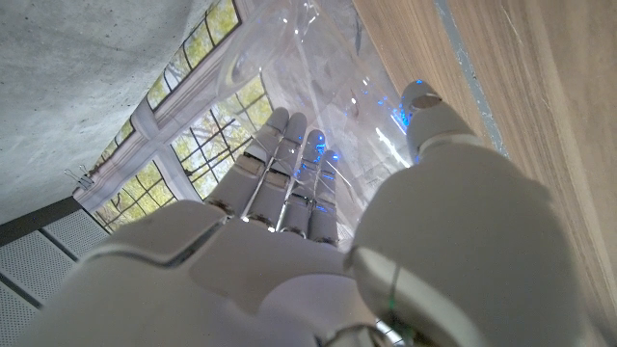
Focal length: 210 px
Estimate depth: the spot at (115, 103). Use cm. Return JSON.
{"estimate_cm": 66.4}
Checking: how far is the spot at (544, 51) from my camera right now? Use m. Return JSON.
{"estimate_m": 0.150}
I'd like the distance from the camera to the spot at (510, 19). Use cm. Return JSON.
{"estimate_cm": 16.0}
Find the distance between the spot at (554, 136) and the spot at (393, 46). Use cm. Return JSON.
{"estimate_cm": 26.1}
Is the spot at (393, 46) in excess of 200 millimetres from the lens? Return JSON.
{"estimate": true}
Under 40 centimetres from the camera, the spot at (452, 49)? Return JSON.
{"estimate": true}
